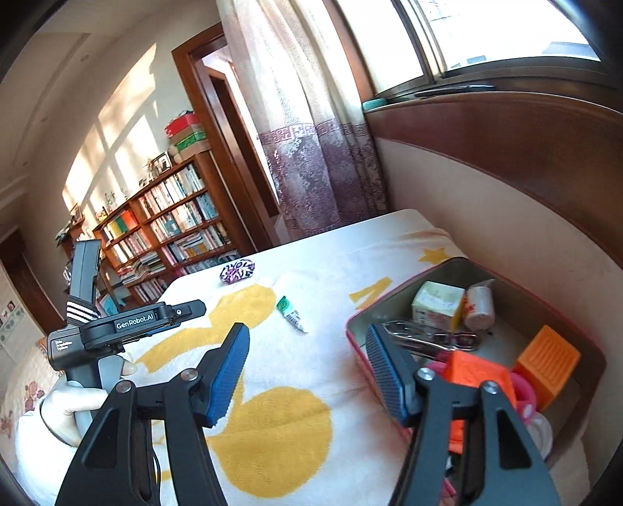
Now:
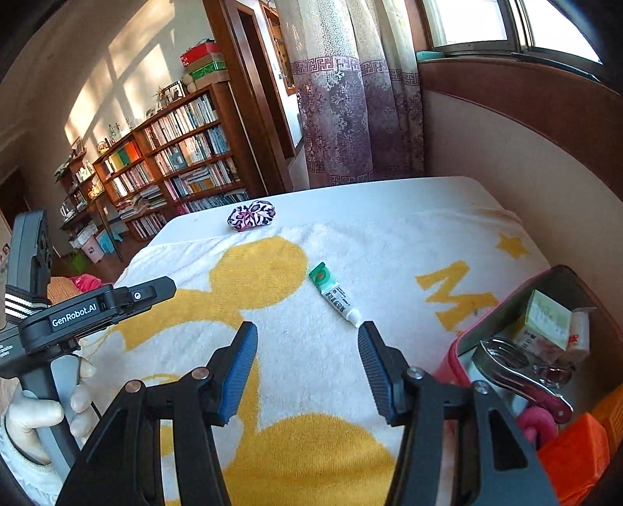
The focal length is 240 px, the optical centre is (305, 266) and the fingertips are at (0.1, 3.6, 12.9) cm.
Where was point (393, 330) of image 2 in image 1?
[330, 331]
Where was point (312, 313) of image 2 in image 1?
[277, 328]
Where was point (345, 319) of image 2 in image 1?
[299, 329]
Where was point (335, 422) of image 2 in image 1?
[290, 389]
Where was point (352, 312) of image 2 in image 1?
[302, 323]
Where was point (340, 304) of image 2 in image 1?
[294, 320]
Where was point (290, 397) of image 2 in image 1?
[262, 380]
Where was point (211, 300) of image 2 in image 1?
[211, 332]
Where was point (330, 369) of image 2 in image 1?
[288, 360]
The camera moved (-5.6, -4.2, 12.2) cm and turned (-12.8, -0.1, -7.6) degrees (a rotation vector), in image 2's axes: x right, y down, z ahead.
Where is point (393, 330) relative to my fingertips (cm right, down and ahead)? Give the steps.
In image 1: (330, 331)
Lens distortion: too large to triangulate
Depth ≈ 21.4 cm
Right of the camera ≈ 8.4 cm
Down from the camera ≈ 6.2 cm
Offset = (right, down, depth) - fingertips = (8.4, 6.2, 21.4) - (0.1, 3.6, 12.9) = (8.3, 2.6, 8.5) cm
Between the fingers? no
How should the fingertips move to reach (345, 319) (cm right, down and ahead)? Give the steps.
In image 1: (299, 329)
Lens distortion: small
With the camera's turn undone = (299, 329) rotated by (12.8, 0.1, 7.6) degrees = (295, 273)
Parallax in x = 295 - 345 = -50 px
Pixels from centre = 295 - 305 = -10 px
Depth = (focal length * move right - pixels from centre * move ahead) / parallax = (240 * (-5.6) - (-10) * 12.2) / (-50) = (-1344 - (-122)) / (-50) = -1222 / (-50) = 24.4 cm
Right of the camera ≈ 4.2 cm
Down from the camera ≈ 5.6 cm
Offset = (right, down, depth) - fingertips = (4.2, 5.6, 24.4) - (0.1, 3.6, 12.9) = (4.1, 2.0, 11.5) cm
Between the fingers? no
